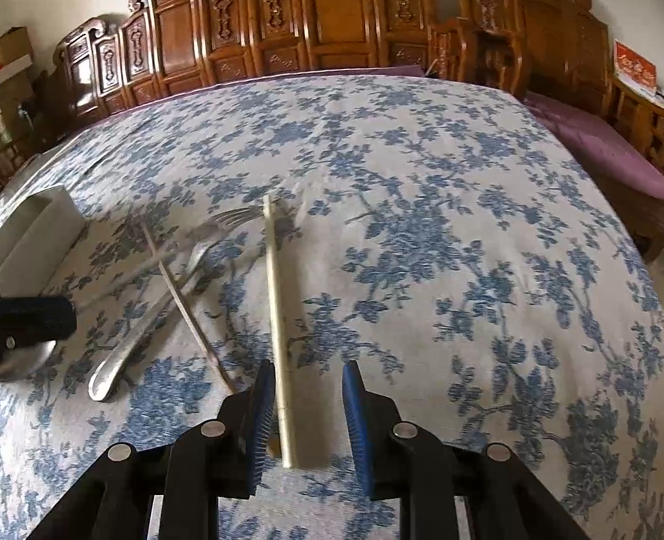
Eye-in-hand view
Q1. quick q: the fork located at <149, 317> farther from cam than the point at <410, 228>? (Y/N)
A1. N

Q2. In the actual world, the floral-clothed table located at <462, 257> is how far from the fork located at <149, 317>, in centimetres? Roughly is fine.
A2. My estimate is 20 centimetres.

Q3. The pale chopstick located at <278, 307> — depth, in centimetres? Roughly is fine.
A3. 17 centimetres.

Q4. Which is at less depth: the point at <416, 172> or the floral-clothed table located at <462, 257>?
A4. The floral-clothed table located at <462, 257> is in front.

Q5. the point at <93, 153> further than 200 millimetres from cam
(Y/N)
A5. Y

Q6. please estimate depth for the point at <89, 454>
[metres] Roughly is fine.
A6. Somewhere near 0.11 metres.

